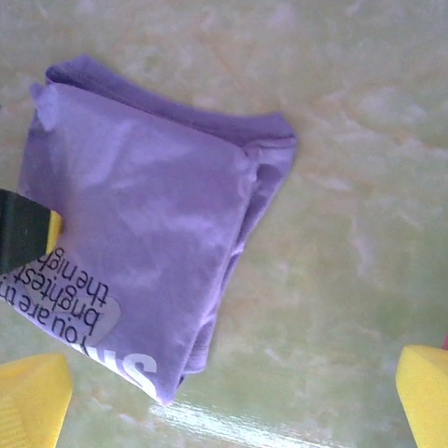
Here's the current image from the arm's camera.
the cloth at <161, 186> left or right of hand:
left
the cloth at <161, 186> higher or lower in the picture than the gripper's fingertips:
higher
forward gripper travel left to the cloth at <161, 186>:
20.0 centimeters
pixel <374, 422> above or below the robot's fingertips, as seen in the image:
below
